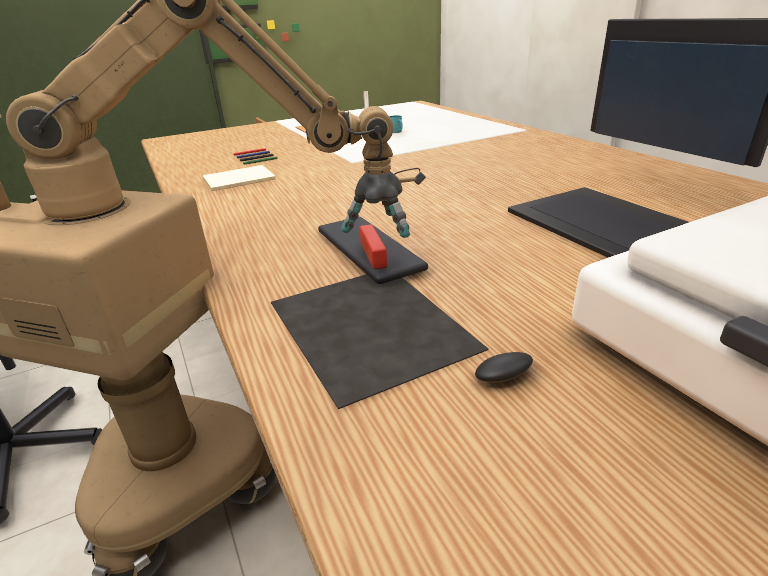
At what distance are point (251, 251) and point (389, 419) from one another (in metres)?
0.728

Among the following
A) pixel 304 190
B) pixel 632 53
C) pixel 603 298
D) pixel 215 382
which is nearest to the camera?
pixel 603 298

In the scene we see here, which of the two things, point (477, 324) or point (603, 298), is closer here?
point (603, 298)

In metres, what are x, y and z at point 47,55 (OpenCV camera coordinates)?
(-2.276, -1.573, 3.290)

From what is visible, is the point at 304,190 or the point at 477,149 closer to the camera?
the point at 304,190

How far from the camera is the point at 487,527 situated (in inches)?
23.22

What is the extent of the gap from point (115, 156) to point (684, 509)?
4.164 meters

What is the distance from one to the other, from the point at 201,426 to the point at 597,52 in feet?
10.459

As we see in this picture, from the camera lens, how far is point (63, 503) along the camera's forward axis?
59.60 inches

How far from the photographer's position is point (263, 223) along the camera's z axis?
147.6 centimetres

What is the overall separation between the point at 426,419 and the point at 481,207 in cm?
91.6

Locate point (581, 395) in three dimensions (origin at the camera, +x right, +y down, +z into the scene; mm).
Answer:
(316, 172, 778)

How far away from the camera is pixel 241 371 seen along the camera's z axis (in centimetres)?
87.0

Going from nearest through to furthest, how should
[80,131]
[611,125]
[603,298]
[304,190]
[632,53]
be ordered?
[603,298]
[80,131]
[632,53]
[611,125]
[304,190]

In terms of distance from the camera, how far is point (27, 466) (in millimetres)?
1647

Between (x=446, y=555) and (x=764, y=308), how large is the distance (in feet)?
1.680

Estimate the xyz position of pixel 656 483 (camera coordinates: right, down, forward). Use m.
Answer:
(0.354, 0.254, 0.632)

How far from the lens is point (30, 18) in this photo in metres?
3.171

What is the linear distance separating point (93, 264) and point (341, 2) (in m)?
3.942

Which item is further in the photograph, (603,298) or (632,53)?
(632,53)

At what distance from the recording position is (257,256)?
1.277 metres

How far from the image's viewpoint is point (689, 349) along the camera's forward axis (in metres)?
0.697

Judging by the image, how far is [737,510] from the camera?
1.950 ft
